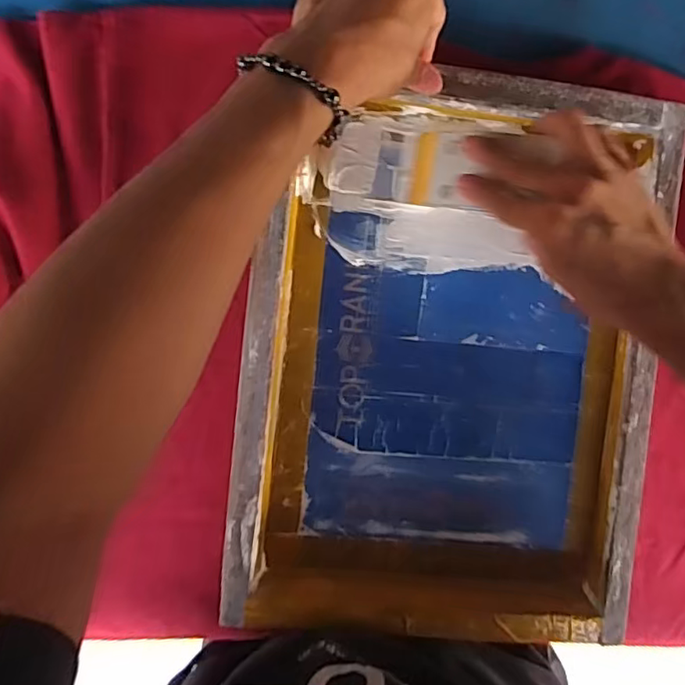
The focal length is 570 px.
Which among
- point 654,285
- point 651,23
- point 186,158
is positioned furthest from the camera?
point 651,23

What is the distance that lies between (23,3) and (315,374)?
0.33m

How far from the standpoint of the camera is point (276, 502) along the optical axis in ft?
1.51

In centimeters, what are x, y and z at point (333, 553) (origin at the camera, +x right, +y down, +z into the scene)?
(-0.2, 16.2, 47.5)

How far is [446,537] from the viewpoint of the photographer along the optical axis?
458 millimetres

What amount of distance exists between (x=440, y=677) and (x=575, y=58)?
0.45 m

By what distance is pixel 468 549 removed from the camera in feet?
1.51

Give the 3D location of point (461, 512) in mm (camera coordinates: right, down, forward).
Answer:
(97, 132, 454)

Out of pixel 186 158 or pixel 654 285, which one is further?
pixel 654 285

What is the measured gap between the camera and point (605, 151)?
0.974ft

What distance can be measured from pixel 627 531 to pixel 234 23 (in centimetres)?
46.2

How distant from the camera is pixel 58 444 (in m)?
0.21

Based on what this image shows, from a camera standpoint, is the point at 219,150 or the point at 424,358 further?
the point at 424,358

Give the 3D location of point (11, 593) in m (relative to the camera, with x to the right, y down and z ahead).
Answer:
(-0.097, 0.075, 0.205)

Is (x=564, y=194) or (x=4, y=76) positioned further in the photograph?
(x=4, y=76)

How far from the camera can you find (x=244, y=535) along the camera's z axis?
427mm

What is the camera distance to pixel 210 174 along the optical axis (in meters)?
0.24

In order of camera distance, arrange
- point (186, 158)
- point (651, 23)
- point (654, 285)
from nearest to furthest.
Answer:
point (186, 158)
point (654, 285)
point (651, 23)

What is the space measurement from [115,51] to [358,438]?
12.77 inches

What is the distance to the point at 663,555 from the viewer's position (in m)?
0.45

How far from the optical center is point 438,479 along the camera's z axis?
1.477 feet

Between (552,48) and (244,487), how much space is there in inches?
15.48

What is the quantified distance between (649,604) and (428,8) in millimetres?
483
